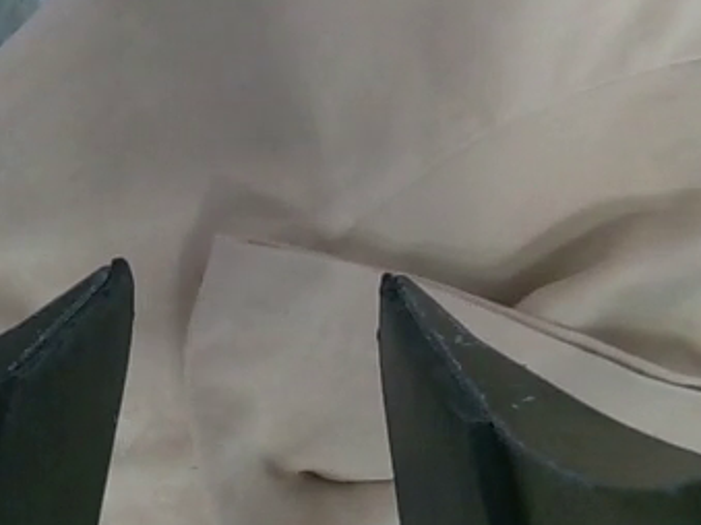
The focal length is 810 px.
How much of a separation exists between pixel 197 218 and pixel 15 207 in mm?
40

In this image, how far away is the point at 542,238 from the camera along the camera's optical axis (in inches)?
8.24

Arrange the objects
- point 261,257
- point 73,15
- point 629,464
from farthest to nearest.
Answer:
point 261,257, point 73,15, point 629,464

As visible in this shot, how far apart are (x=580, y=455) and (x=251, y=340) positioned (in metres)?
0.125

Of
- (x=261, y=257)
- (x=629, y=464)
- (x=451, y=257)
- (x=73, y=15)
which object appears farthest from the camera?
(x=451, y=257)

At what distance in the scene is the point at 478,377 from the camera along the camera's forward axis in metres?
0.098

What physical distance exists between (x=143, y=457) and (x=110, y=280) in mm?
86

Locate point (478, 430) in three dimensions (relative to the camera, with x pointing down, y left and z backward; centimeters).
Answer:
(1.6, -1.2, -8.2)

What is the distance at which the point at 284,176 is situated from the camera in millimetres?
182

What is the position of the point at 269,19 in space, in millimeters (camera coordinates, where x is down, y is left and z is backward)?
(-51, 17, -166)

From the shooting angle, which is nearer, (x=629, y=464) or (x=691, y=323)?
(x=629, y=464)

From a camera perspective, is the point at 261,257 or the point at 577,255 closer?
the point at 261,257

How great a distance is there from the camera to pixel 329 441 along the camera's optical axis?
0.203 metres

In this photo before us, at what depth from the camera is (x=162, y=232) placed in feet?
0.592

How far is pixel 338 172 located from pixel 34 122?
0.222 ft

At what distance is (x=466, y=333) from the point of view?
0.115 meters

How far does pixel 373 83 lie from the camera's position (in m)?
0.179

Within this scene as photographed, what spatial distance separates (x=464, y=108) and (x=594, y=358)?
0.075 m

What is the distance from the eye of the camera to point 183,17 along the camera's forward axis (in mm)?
161

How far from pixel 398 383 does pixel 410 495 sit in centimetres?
1.8

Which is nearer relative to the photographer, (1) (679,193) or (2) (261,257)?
(2) (261,257)

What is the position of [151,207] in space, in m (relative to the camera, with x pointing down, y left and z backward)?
(-0.012, 0.044, -0.177)

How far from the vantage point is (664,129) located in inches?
8.05
